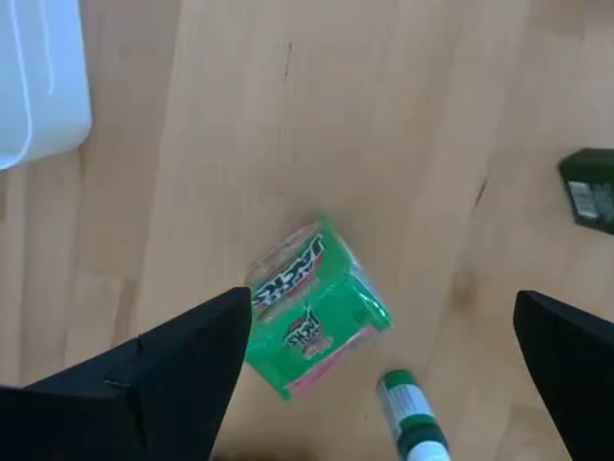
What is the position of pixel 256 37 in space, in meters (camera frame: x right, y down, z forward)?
(-0.033, -0.130, 0.284)

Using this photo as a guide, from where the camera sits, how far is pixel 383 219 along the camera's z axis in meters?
0.314

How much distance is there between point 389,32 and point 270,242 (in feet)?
0.566

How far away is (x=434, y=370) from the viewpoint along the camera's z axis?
34.5 cm

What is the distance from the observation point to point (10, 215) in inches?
12.04

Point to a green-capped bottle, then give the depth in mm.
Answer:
(409, 412), 293 mm

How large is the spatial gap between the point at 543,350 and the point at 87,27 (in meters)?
0.316

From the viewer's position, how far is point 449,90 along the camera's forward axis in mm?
295

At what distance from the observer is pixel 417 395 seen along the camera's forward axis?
31.3 cm

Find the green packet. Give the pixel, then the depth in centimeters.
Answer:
(311, 307), 19.6 centimeters

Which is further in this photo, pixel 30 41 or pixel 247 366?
pixel 247 366

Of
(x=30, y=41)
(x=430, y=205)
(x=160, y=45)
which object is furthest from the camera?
(x=430, y=205)

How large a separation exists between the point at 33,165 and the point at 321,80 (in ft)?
0.678

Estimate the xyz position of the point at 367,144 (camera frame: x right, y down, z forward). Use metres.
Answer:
(0.045, -0.063, 0.302)

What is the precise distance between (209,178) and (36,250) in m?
0.134

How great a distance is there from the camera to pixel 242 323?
0.102 meters

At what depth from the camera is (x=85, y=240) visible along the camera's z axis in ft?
1.020

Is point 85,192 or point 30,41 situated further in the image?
point 85,192

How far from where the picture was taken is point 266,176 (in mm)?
305
